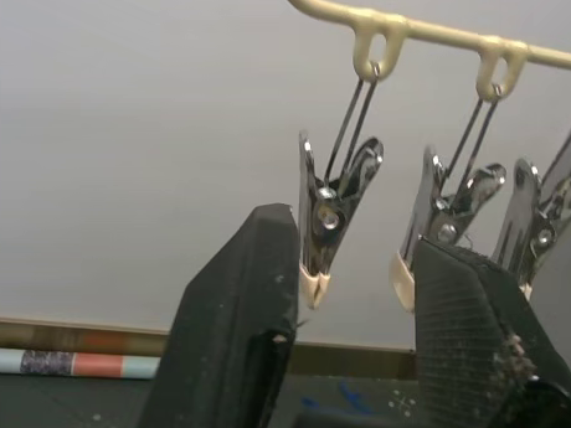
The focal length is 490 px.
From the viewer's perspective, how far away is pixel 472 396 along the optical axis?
0.226 ft

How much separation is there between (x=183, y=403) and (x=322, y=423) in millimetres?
17

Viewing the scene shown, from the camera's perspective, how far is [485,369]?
0.07 metres

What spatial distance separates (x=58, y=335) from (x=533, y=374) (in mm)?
991

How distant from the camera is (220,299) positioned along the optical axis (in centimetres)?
6.8

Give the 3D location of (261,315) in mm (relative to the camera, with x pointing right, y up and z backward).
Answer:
(-3, -14, -67)

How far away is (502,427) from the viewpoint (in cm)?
6.3

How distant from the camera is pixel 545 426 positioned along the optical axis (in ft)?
0.20

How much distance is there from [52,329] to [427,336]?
3.137 ft

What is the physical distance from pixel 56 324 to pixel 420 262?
3.123ft

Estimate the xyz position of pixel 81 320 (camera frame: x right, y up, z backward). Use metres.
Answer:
(-0.375, -0.197, -0.930)

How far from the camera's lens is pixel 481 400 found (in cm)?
6.7

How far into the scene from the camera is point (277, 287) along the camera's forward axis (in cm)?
7.2

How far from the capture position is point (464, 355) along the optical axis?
7.3cm

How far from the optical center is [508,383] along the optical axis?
63mm

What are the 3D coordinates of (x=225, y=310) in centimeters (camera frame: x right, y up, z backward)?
(-0.8, -1.3, -6.6)
